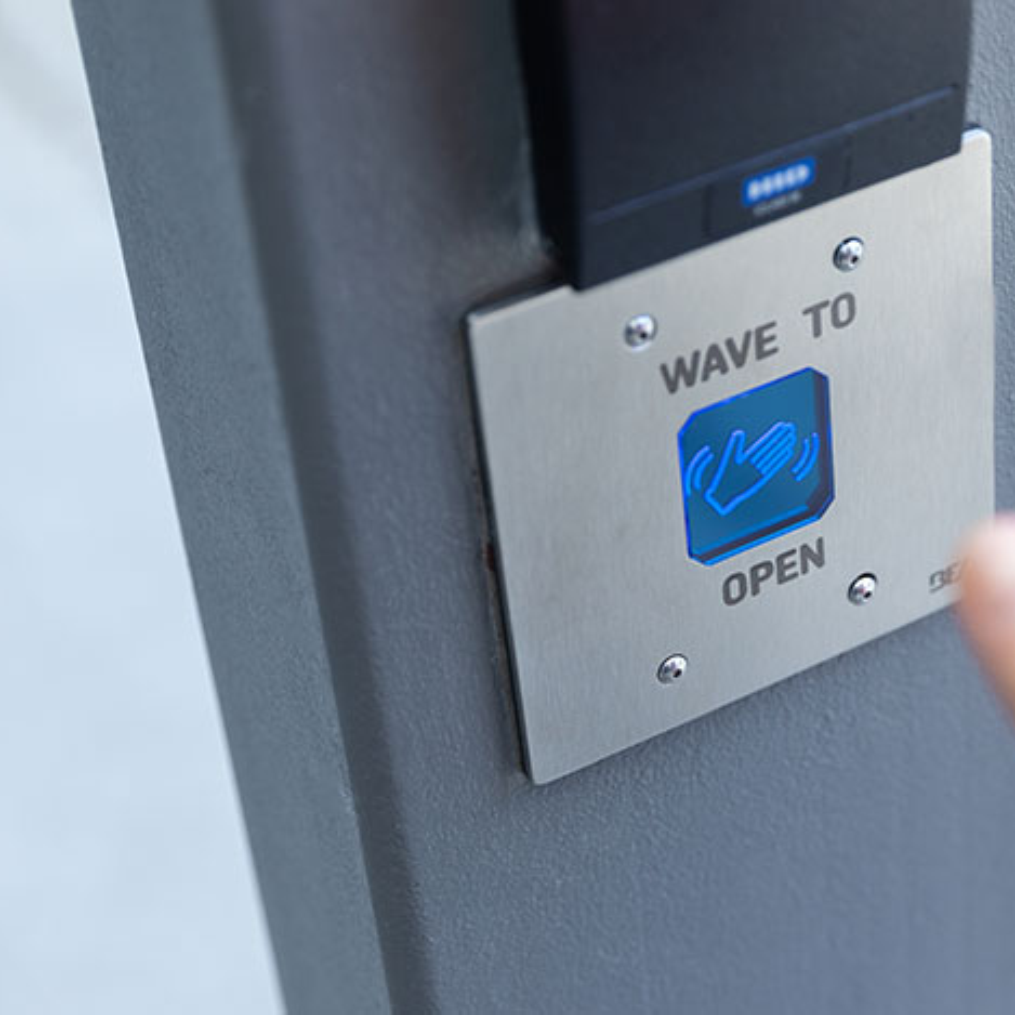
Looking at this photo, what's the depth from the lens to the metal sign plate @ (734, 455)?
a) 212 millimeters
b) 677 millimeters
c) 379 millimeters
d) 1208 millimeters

b

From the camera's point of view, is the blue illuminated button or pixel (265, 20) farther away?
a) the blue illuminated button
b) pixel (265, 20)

a

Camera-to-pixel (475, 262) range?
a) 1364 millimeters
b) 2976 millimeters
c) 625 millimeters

c

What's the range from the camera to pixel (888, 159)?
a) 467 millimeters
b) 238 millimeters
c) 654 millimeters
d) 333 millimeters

c

